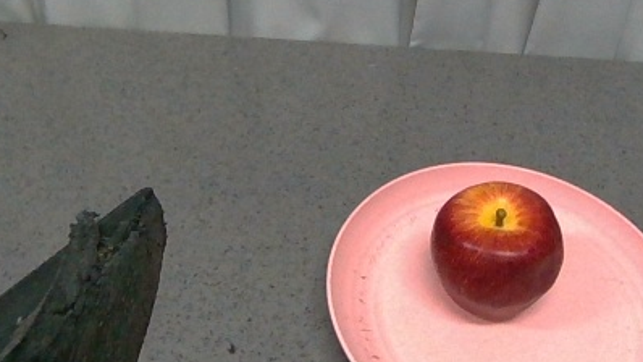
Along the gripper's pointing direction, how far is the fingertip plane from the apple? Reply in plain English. The forward distance from the fingertips along the gripper's pointing direction to the apple is 0.196 m.
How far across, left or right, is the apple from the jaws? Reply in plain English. With respect to the gripper tips, the lateral displacement of the apple is 0.065 m to the right.
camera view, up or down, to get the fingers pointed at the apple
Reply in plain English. In image space, the end effector points at the apple after moving down.
